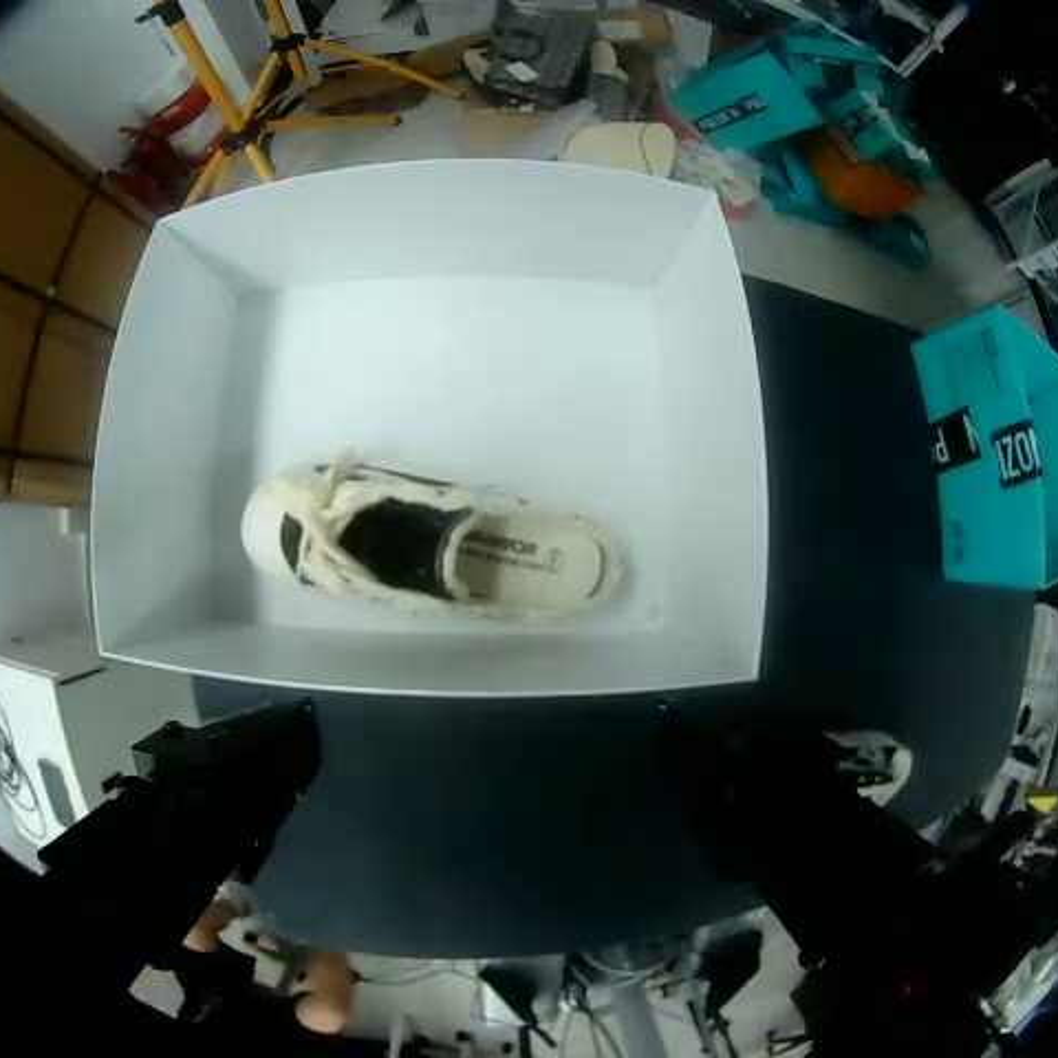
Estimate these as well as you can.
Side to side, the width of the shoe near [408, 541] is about 7.8 centimetres.
